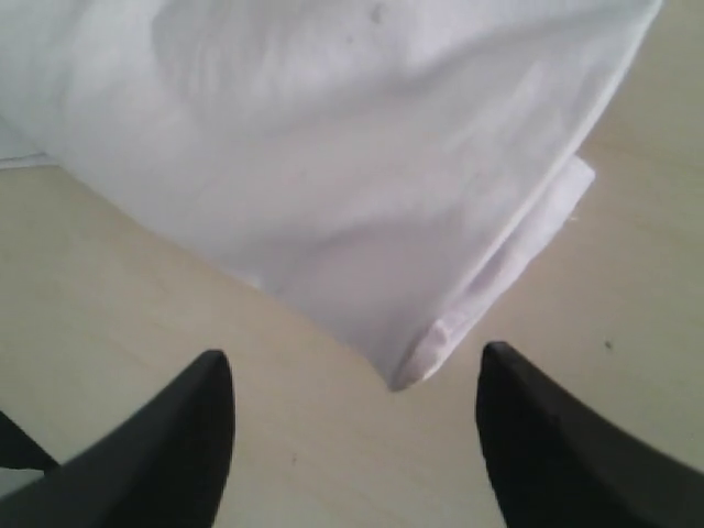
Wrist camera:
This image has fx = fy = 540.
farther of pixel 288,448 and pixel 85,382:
pixel 85,382
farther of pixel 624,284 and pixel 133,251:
pixel 133,251
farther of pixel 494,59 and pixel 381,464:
pixel 381,464
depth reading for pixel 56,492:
6.9 centimeters
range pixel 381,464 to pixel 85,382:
15.0 centimeters
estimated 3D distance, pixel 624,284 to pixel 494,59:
6.6 centimeters
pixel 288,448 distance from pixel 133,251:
10.0 centimeters
